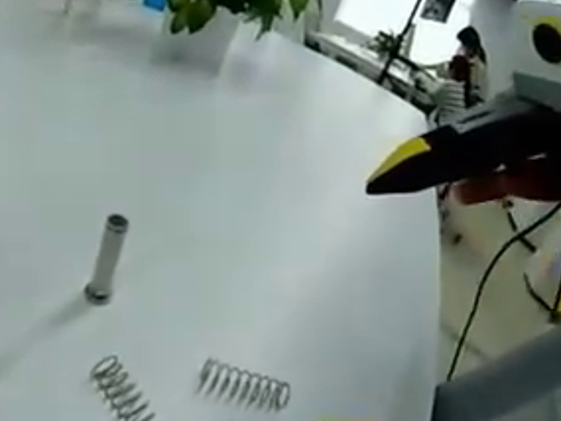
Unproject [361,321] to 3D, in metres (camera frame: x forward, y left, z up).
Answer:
(0.328, -0.069, -0.087)

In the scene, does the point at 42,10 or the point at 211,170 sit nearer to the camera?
the point at 211,170

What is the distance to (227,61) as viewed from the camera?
0.890m

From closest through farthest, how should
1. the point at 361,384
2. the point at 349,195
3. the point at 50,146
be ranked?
the point at 361,384
the point at 50,146
the point at 349,195

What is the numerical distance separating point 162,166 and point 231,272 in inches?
5.54

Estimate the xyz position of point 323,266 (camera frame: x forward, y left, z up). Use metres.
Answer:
(0.366, -0.039, -0.048)

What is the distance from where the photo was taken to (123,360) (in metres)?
0.199

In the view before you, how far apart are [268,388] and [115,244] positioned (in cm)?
12.3

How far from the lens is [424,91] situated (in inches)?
115.06

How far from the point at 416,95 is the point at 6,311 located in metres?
3.104

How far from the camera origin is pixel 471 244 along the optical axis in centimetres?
321.5

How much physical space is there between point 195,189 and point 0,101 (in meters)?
0.236

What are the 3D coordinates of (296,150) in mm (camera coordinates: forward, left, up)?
(578, -24, 83)

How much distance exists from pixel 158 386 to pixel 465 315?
2.393m

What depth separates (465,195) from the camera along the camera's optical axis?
25.9cm

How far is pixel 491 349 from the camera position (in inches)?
81.95

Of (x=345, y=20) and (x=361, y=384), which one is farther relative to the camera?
(x=345, y=20)

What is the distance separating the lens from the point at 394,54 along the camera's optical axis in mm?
2696

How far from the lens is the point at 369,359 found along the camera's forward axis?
0.295 meters

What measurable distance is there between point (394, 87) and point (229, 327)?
120.63 inches

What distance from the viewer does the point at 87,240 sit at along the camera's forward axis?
25.7 centimetres

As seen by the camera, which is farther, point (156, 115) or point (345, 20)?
point (345, 20)

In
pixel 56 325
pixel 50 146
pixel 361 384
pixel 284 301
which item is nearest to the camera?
pixel 56 325
